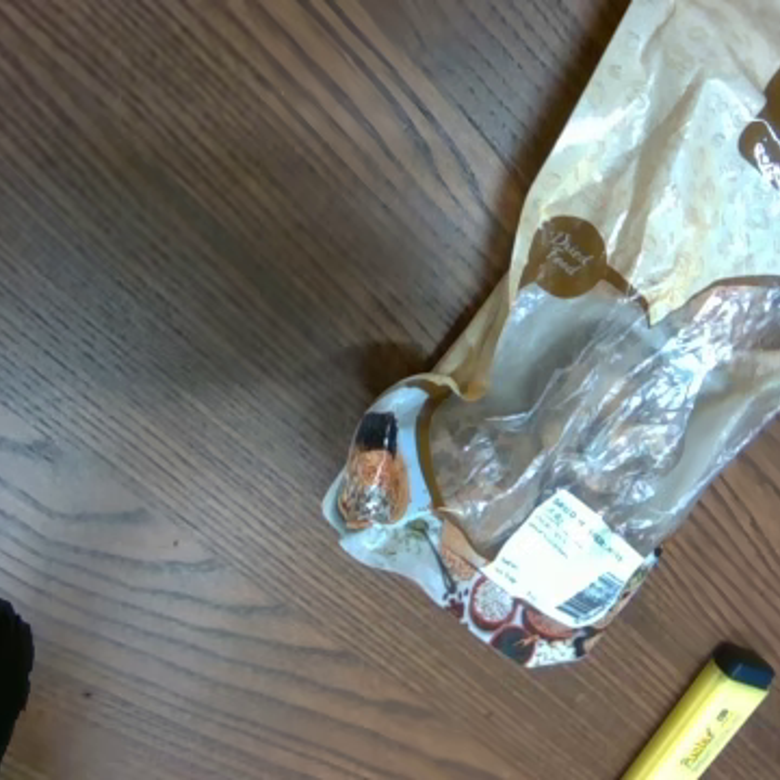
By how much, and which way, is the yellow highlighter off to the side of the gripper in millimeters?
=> Roughly 131mm right.
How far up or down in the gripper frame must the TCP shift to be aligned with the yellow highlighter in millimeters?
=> Moving 162mm down aligns it.
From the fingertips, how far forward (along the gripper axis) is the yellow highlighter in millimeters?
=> Looks like 128mm.
